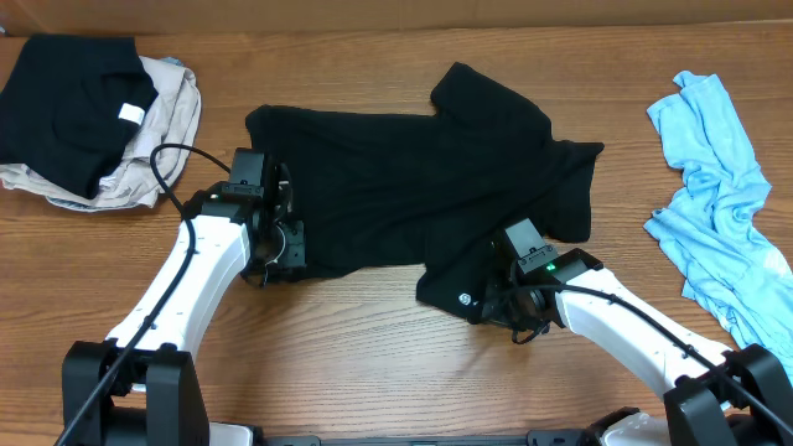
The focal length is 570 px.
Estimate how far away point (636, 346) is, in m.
0.508
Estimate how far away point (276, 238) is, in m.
0.721
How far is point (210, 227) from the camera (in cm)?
55.9
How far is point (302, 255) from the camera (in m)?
0.764
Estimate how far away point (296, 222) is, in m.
0.776
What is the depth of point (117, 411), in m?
0.456
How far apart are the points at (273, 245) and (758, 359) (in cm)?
52.3
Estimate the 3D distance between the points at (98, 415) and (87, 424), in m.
0.012
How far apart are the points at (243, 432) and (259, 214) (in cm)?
25.9
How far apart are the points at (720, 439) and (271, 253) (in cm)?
51.5
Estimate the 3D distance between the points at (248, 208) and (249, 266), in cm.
19.8
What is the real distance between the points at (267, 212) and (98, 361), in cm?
25.2
